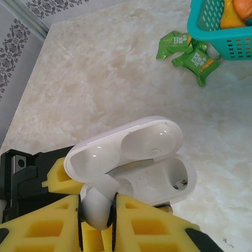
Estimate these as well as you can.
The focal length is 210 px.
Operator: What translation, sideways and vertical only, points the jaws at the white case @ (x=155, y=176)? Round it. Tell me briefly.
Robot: The move is 1 in right and 0 in up.
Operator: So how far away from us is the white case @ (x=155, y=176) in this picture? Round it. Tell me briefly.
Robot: Close to 4 in.
